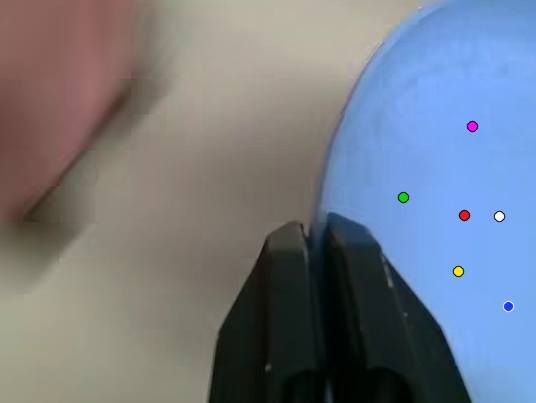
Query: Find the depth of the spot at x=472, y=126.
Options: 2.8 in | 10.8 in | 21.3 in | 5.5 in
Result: 5.5 in
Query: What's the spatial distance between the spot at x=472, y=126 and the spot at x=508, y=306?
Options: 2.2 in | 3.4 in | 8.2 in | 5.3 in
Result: 2.2 in
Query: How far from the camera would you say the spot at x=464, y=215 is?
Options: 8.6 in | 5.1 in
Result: 5.1 in
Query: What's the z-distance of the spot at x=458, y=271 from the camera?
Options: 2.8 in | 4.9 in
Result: 4.9 in
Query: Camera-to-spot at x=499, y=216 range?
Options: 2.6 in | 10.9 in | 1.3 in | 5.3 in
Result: 5.3 in
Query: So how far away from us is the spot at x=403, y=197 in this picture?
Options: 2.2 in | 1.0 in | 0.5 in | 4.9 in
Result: 4.9 in
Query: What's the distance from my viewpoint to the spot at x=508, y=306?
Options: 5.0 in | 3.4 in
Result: 5.0 in
